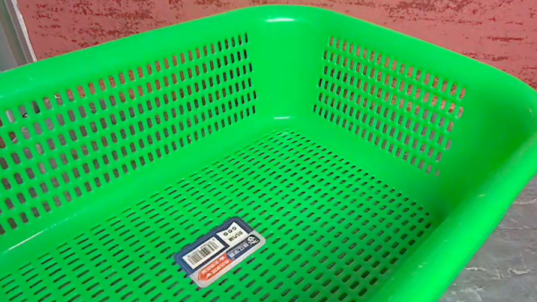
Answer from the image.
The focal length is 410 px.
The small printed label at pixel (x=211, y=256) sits 11 inches from the camera.
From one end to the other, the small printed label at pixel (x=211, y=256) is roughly 2 inches.
